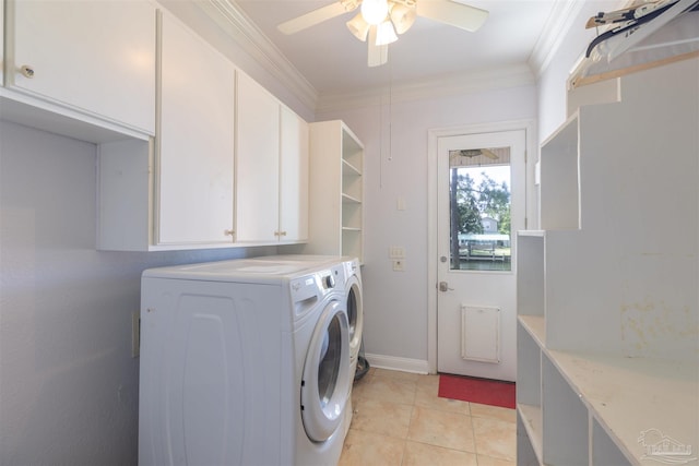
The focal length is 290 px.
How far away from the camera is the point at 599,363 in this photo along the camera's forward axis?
0.70 meters

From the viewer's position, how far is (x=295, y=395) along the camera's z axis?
1.01 metres

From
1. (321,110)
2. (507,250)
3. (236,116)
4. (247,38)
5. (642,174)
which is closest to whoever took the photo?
(642,174)

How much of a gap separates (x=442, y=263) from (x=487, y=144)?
3.60ft

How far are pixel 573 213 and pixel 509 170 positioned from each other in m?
1.53

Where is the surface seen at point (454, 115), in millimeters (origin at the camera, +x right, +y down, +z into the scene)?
(935, -1047, 2553)

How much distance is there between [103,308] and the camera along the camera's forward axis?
3.84ft

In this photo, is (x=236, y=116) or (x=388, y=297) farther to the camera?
(x=388, y=297)

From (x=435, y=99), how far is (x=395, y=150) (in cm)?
55

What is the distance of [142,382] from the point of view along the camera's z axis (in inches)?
45.6

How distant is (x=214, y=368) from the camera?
1073 millimetres

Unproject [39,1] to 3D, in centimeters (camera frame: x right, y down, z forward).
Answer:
(-79, -59, 73)

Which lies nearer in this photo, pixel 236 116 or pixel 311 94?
pixel 236 116

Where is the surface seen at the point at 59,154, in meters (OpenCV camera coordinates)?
(-1.04, -0.28, 1.04)

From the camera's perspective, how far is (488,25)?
188cm

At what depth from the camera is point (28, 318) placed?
37.9 inches

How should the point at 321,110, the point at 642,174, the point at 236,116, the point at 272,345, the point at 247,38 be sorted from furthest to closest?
the point at 321,110, the point at 247,38, the point at 236,116, the point at 272,345, the point at 642,174

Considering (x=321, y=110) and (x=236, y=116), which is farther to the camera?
(x=321, y=110)

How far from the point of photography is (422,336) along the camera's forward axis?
8.59ft

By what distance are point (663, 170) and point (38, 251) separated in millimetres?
1871

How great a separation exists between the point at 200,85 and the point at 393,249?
197cm

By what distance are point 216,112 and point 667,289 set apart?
167cm

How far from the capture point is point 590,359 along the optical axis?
725 mm
